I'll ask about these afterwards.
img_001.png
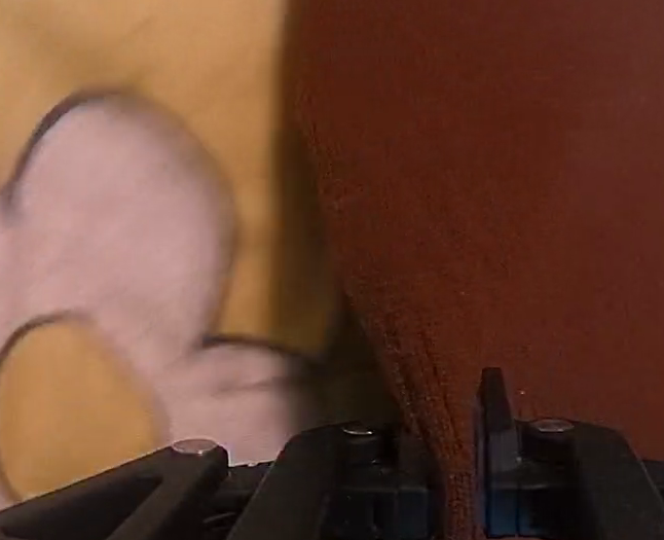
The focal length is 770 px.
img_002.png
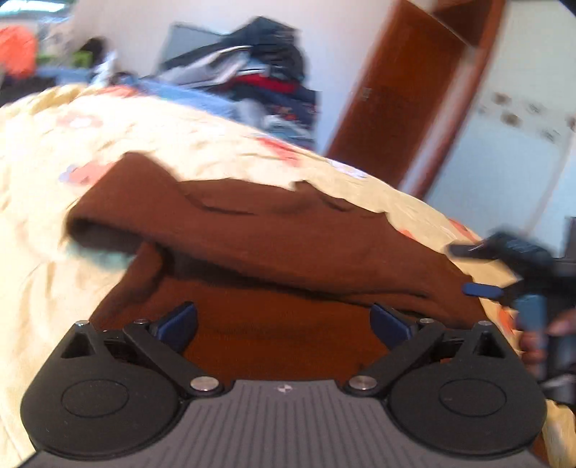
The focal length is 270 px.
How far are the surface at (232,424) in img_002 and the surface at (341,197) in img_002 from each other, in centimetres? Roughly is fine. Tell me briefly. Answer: roughly 43 cm
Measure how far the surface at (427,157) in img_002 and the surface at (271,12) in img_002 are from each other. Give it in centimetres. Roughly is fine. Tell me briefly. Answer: I'd say 205 cm.
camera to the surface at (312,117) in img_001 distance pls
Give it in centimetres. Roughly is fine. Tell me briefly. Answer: Looks like 16 cm.
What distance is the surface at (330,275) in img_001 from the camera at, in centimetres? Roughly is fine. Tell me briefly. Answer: About 16 cm.
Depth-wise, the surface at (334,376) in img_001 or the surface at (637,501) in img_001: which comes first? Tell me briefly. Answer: The surface at (637,501) in img_001, I think.
